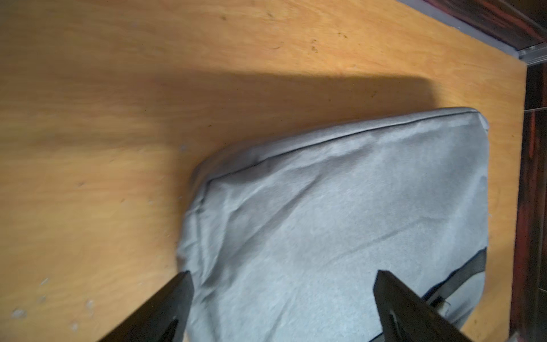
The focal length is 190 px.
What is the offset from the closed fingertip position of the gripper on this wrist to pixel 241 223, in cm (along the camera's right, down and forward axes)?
(-2.6, -1.4, 4.8)

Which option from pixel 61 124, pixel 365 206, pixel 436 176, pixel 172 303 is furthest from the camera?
pixel 436 176

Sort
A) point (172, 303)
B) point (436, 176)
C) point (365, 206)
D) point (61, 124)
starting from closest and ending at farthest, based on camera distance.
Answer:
point (172, 303)
point (61, 124)
point (365, 206)
point (436, 176)

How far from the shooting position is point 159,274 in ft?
0.550

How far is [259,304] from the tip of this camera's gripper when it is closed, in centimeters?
7.2

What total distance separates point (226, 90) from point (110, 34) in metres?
0.093

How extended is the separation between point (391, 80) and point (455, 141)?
120 mm

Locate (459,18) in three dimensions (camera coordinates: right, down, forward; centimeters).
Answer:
(34.1, -26.4, 35.3)

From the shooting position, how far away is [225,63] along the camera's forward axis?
187mm

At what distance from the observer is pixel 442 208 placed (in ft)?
0.784

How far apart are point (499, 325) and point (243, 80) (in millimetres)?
886

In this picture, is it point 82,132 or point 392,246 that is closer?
point 82,132

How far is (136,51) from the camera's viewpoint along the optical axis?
156 mm

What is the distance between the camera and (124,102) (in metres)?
0.153

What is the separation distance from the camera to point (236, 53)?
0.192 meters

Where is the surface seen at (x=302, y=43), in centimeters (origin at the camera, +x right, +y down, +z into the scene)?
(3.2, -14.1, 22.6)

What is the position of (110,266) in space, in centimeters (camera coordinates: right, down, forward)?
(-13.3, 7.2, 15.3)

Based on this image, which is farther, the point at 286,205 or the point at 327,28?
the point at 327,28

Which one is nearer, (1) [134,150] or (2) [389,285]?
(2) [389,285]

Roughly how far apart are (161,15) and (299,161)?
0.543ft

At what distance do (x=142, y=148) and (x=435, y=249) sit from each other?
0.340m

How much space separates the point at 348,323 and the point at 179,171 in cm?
21.1

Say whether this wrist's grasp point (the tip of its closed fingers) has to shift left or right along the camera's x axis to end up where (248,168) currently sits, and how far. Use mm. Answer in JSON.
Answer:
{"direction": "left", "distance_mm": 21}

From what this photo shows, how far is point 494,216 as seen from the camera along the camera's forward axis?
0.486m

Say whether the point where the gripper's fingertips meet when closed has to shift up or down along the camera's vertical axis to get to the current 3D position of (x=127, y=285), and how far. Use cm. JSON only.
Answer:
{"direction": "down", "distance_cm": 3.9}

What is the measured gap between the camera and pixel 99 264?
15.0 cm

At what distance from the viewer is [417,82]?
329 mm
